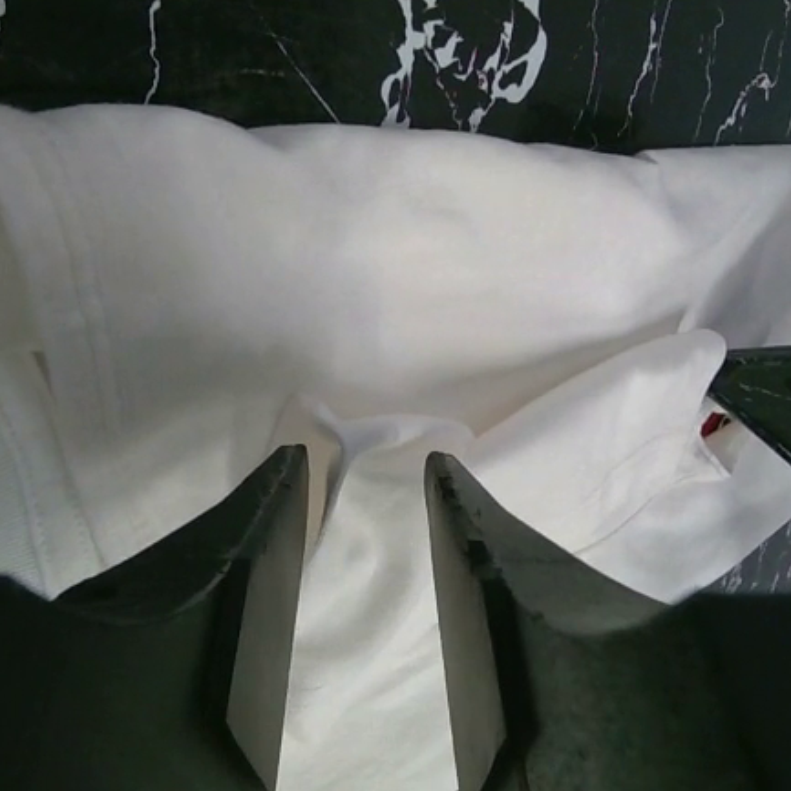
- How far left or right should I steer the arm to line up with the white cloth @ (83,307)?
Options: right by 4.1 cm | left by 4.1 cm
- left by 4.1 cm
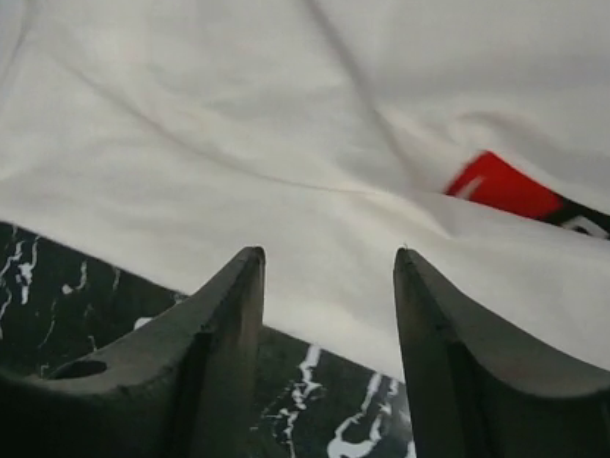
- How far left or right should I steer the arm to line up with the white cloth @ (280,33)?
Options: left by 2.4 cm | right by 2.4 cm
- left by 2.4 cm
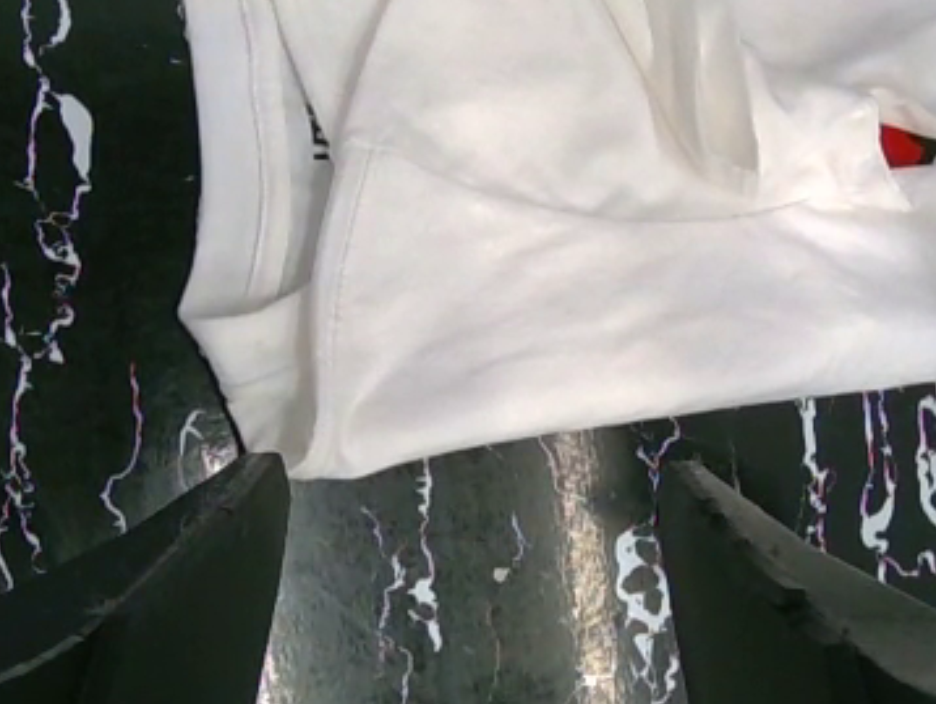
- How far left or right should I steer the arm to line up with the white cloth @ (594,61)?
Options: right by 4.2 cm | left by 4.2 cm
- right by 4.2 cm
